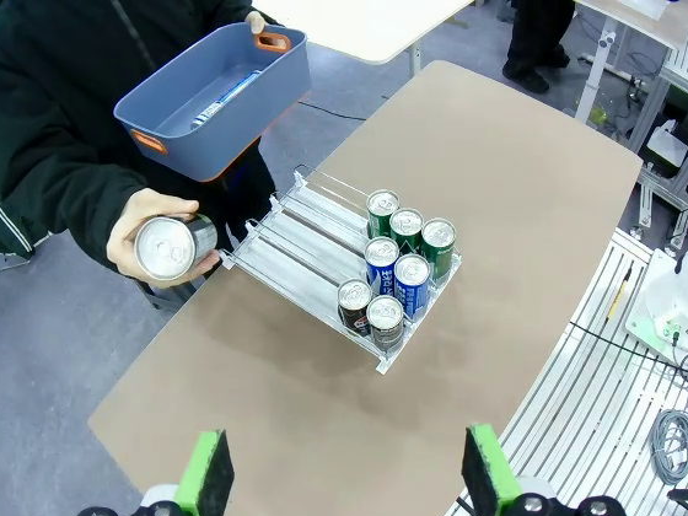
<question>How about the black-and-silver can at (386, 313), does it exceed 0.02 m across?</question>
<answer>Yes</answer>
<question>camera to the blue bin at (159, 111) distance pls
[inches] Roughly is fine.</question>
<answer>Its depth is about 24 in.</answer>
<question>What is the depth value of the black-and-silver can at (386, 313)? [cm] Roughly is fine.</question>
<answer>Approximately 62 cm.</answer>
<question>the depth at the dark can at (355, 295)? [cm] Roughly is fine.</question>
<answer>About 64 cm from the camera.</answer>
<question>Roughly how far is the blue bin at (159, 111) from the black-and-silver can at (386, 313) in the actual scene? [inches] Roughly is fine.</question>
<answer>Approximately 19 in.</answer>
